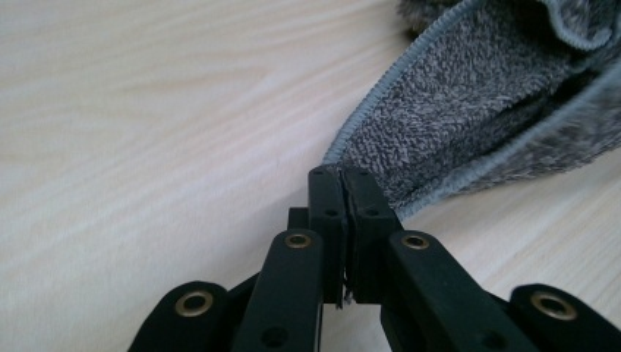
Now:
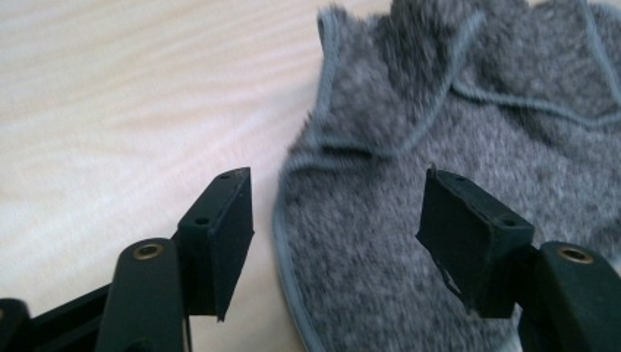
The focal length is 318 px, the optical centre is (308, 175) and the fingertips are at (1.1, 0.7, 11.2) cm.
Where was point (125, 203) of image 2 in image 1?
[128, 164]
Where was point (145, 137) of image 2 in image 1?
[151, 100]
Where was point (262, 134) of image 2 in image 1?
[275, 97]
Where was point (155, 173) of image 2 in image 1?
[162, 135]
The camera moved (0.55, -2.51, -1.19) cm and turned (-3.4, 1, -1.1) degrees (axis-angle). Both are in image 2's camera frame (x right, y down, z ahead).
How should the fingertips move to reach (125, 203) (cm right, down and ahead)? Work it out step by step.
In image 1: (128, 164)
Lens distortion: small
Corrected for the turn = (128, 164) rotated by (3.4, -1, 1.1) degrees = (120, 141)
Parallax in y = 141 − 203 = -62 px
Pixels from centre = 141 − 175 = -34 px
Depth = (focal length × move down − pixels from centre × move ahead) / parallax = (318 × (-2.51) − (-34) × (-1.19)) / (-62) = (-798.18 − 40.46) / (-62) = -838.64 / (-62) = 13.5 cm
Right of the camera = (x − centre x) × depth / focal length = (125 − 308) × 13.5 / 318 = -7.8 cm
Down from the camera = (y − centre y) × depth / focal length = (203 − 175) × 13.5 / 318 = 1.2 cm
From the fingertips = (right, down, depth) − fingertips = (-7.8, 1.2, 13.5) − (1.1, 0.7, 11.2) = (-8.9, 0.5, 2.3) cm
Would the fingertips close on that exact spot? no
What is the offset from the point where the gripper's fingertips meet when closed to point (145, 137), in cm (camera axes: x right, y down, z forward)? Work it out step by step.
In image 1: (151, 100)
Lens distortion: small
Corrected for the turn = (151, 100) rotated by (3.4, -1, 1.1) degrees = (143, 76)
Parallax in y = 76 − 137 = -61 px
Pixels from centre = 76 − 175 = -99 px
Depth = (focal length × move down − pixels from centre × move ahead) / parallax = (318 × (-2.51) − (-99) × (-1.19)) / (-61) = (-798.18 − 117.81) / (-61) = -915.99 / (-61) = 15.0 cm
Right of the camera = (x − centre x) × depth / focal length = (145 − 308) × 15.0 / 318 = -7.7 cm
Down from the camera = (y − centre y) × depth / focal length = (137 − 175) × 15.0 / 318 = -1.8 cm
From the fingertips = (right, down, depth) − fingertips = (-7.7, -1.8, 15.0) − (1.1, 0.7, 11.2) = (-8.8, -2.5, 3.8) cm
Would the fingertips close on that exact spot? no
